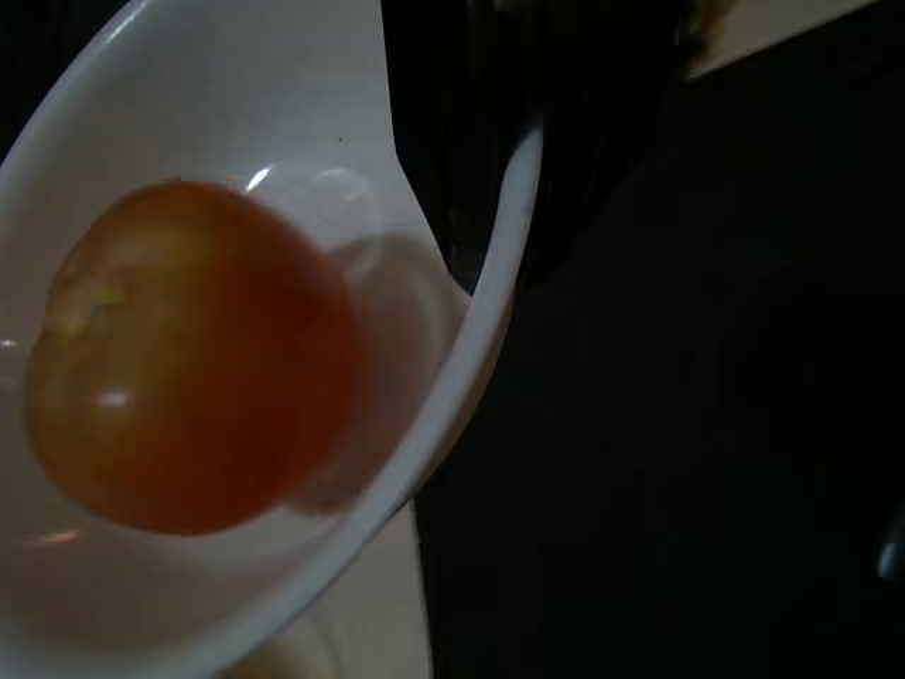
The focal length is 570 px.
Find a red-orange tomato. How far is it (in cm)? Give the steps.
Location: (171, 326)
Opposite edges: (48, 301), (340, 431)
Span in the image = √((340 − 48)² + (431 − 301)²) = 320 px
Physical span ≈ 5.7 cm
Distance from the camera = focal length × physical span / span in the image = 570 × 5.7 / 320 = 10.2 cm
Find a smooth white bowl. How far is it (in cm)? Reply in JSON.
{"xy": [259, 98], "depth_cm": 14.9}
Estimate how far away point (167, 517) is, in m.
0.10
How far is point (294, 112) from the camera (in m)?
0.15
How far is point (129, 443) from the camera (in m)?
0.09
